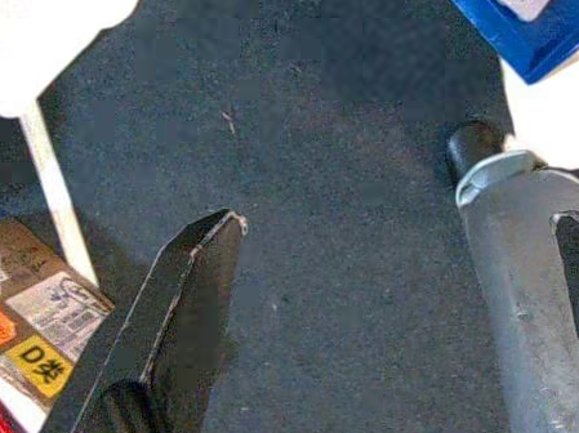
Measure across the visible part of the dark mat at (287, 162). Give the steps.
Physical size ≈ 52.2 cm
Edges: (61, 165), (442, 161)
Apparent size = sqrt((442 - 61)^2 + (165 - 161)^2) = 381 px
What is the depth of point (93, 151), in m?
0.715
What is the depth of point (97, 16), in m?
0.663
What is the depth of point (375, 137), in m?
0.646
